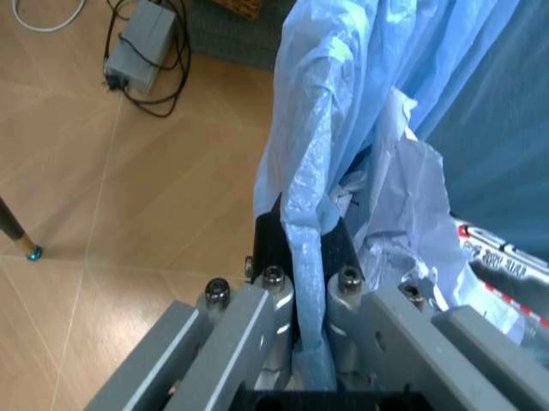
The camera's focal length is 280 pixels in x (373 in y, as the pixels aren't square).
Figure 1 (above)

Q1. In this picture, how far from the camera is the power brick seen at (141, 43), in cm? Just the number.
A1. 92.9

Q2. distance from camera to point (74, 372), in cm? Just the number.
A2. 67.6

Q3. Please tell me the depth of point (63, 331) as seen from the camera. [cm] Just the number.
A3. 69.6

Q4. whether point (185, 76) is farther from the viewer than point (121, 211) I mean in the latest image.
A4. yes

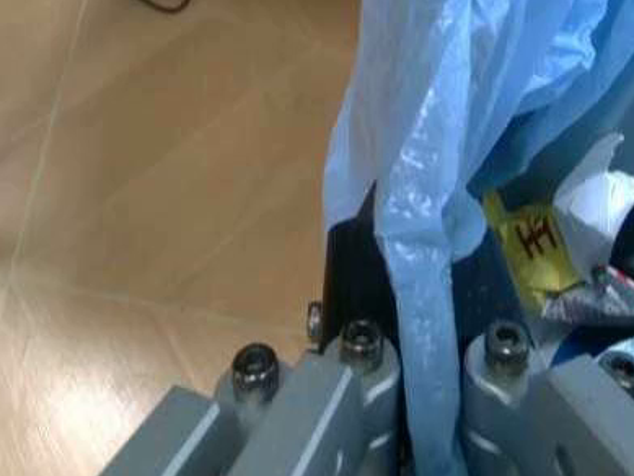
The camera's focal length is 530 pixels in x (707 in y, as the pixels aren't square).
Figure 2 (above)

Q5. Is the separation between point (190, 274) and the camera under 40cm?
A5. no

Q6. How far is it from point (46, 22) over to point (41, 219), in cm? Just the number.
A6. 25.9

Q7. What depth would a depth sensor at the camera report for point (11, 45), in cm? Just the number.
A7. 88.1

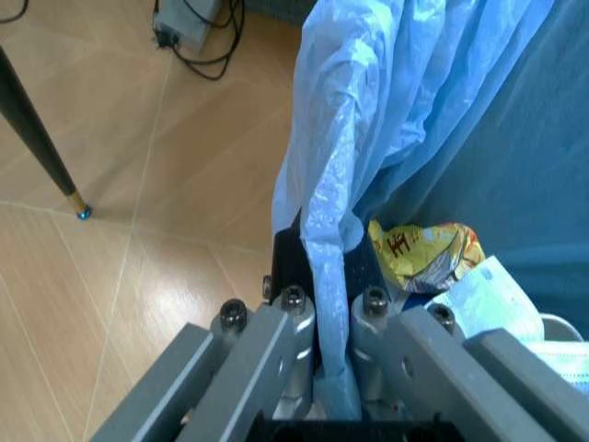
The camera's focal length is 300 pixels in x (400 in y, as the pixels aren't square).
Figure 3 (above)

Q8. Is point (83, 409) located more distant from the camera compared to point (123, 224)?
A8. no

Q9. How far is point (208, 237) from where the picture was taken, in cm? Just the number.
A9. 81.1

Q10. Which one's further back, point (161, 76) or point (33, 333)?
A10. point (161, 76)

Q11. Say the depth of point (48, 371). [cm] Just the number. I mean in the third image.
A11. 67.7

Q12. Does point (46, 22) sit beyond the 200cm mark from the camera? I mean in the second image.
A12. no

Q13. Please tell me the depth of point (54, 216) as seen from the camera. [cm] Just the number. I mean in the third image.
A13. 75.7

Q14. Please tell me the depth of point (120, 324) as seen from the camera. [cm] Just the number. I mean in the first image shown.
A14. 72.9

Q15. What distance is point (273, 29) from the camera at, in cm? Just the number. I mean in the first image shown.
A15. 100.3

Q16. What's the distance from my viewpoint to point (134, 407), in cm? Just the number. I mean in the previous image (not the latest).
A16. 78.3

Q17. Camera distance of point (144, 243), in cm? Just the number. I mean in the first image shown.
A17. 80.0

